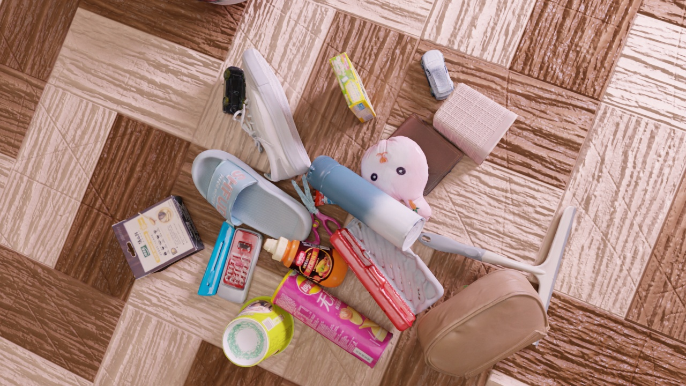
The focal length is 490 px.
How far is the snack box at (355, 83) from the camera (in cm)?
83.7
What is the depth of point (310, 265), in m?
0.821
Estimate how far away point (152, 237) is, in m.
0.889
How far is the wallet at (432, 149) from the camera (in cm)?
87.2
